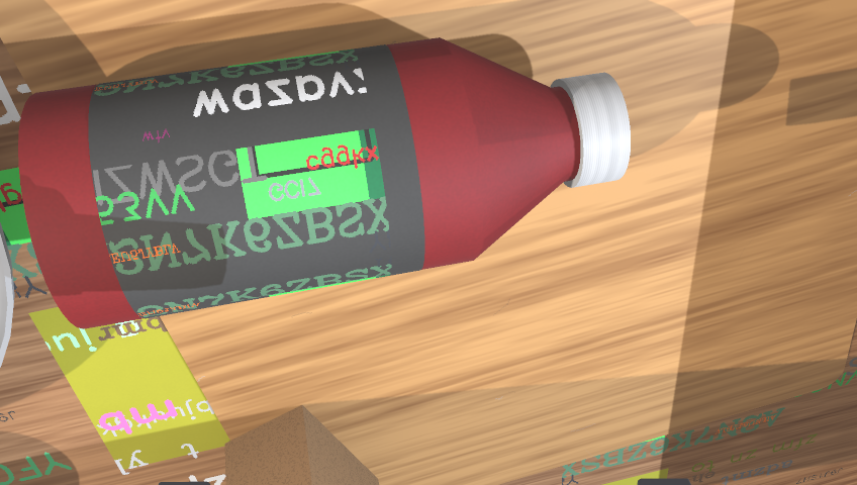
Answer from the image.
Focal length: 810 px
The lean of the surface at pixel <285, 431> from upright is 0°.
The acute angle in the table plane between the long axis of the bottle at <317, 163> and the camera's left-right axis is 3°.
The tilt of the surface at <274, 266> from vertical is 80°.
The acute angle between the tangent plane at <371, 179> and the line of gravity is 61°.
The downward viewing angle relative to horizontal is 50°.
